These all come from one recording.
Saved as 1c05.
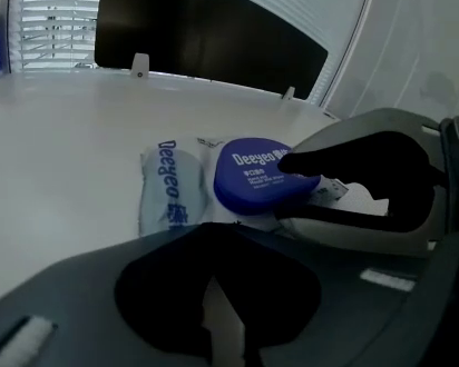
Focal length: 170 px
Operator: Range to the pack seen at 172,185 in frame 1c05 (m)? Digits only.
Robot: 0.122
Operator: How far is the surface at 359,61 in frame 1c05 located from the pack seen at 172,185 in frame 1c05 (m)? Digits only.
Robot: 0.997
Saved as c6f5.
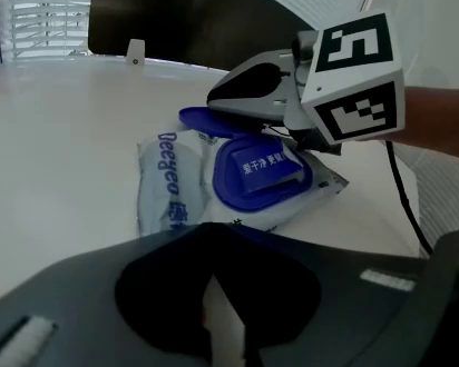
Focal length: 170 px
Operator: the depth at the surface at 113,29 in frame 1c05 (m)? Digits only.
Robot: 0.191
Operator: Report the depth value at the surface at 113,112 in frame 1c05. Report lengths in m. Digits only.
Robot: 0.180
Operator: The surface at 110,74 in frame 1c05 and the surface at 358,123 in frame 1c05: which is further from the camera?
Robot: surface at 110,74 in frame 1c05
